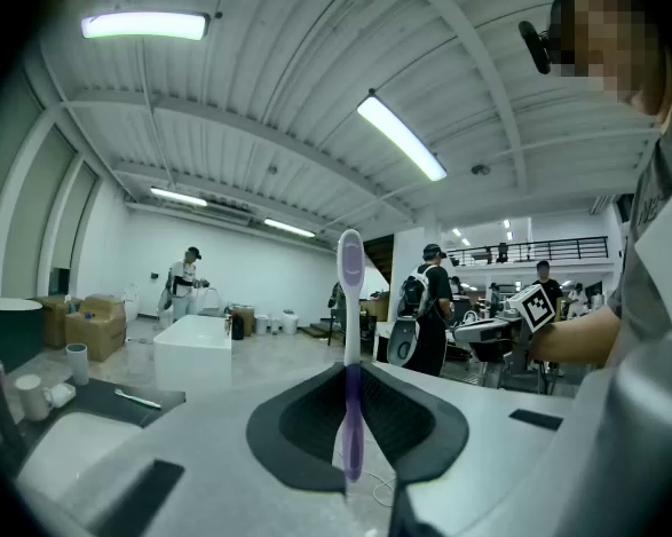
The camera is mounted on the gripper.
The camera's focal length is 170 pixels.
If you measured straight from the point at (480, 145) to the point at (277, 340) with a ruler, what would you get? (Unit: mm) 4759
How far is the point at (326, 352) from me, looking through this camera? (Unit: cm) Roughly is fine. 329
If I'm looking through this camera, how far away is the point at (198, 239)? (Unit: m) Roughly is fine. 3.76
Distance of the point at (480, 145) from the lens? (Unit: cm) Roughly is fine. 132
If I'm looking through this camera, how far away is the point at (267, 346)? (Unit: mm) 3186
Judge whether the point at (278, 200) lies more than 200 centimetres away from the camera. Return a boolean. True
